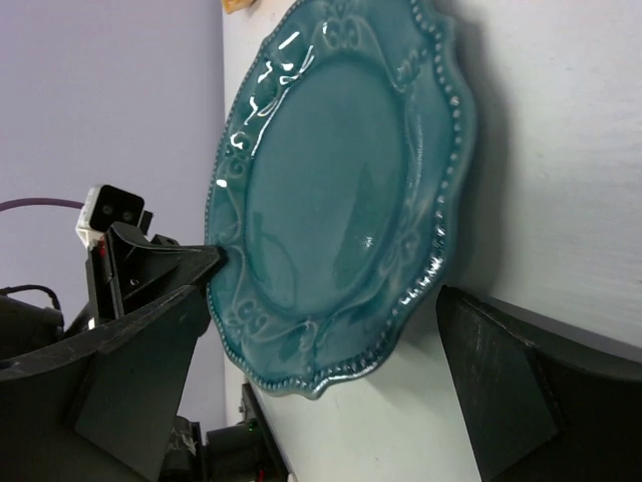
1. Is it the case that the plain teal scalloped plate at <341, 192> lies farther from the camera than the surface at <234, 437>?
no
2. Depth to the surface at <209, 25>, please.
63.0 cm
3. Would you say the surface at <55, 456> lies more than 3.6 cm from where the camera is?
yes
4. Is the surface at <248, 286> or is the surface at <390, 328> the farther one from the camera?
the surface at <248, 286>
5. Tell me which of the surface at <588, 287> and the surface at <456, 370> is more distant from the lens.
the surface at <456, 370>
6. Measure how far the surface at <390, 328> and the plain teal scalloped plate at <341, 192> are from each other.
7.9 cm
